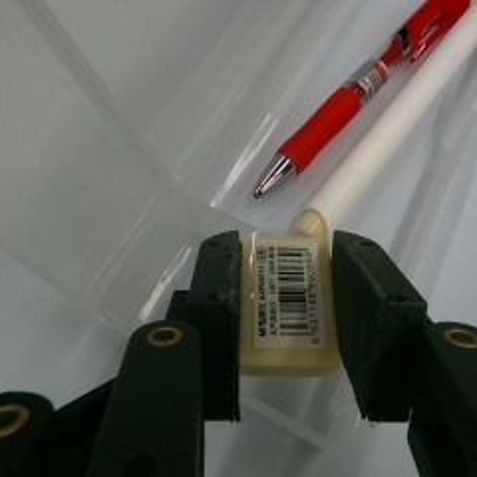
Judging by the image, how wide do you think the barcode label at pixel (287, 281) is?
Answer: Roughly 0.5 inches.
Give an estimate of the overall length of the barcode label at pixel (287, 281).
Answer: Roughly 0.9 inches.
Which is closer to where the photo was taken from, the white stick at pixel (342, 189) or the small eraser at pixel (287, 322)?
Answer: The small eraser.
